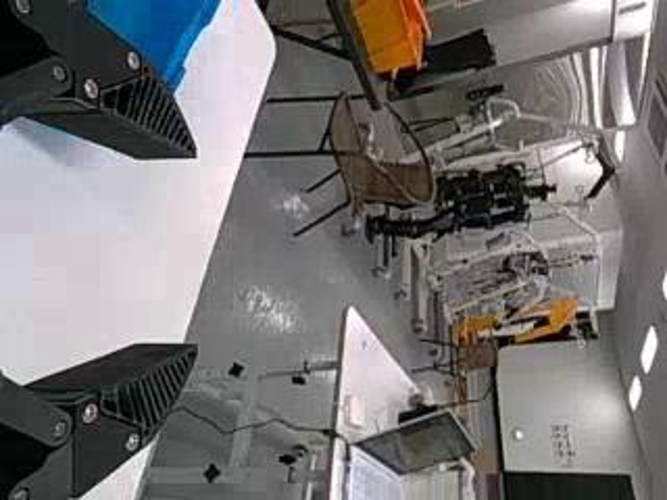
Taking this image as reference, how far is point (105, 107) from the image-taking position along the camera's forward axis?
0.426 feet

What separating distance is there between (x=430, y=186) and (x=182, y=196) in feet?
5.795

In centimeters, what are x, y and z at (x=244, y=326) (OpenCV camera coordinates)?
(-37.9, 32.7, 196.1)

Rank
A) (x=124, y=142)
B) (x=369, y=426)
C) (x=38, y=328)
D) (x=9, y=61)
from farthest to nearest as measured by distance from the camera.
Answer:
1. (x=369, y=426)
2. (x=38, y=328)
3. (x=124, y=142)
4. (x=9, y=61)

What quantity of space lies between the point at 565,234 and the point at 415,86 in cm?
290.2

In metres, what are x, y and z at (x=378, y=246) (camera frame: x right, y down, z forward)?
(0.371, -0.026, 3.727)

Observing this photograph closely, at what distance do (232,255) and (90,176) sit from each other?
5.054ft

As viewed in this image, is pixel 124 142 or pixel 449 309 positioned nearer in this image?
pixel 124 142

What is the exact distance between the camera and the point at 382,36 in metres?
1.389

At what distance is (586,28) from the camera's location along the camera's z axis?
13.676 feet

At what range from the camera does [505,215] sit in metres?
3.149

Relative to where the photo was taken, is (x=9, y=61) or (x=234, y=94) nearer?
(x=9, y=61)

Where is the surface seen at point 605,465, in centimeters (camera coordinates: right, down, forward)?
(497.2, 395.0, 805.1)

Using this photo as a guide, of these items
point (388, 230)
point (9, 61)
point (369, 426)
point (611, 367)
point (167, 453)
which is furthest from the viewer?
point (611, 367)

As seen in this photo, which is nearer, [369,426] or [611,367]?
[369,426]

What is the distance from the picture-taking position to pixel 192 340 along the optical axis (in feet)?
5.442

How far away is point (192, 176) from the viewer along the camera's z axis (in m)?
0.560

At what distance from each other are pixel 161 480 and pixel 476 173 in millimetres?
2626

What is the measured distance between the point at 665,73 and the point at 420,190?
368.5 centimetres

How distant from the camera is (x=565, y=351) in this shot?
29.278ft

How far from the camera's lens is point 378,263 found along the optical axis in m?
3.615

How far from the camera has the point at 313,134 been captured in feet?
9.517

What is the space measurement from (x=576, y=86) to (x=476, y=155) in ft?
3.895
